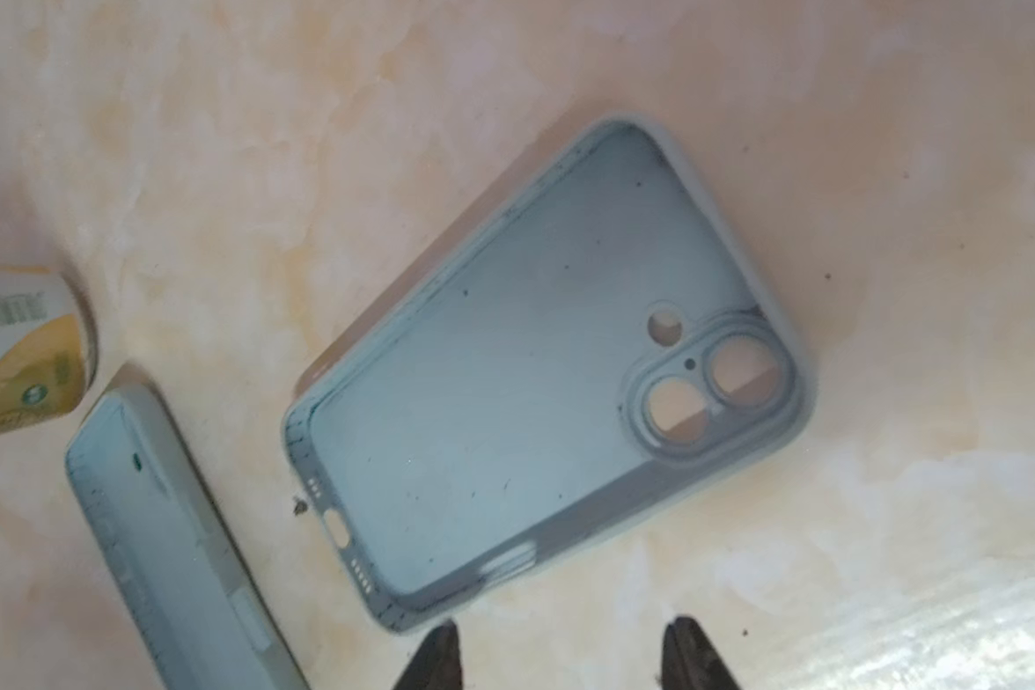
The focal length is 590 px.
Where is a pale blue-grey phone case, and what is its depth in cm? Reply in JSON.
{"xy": [475, 442], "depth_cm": 16.4}
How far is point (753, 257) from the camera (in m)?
0.12
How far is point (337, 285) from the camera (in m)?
0.18
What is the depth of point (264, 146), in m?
0.18
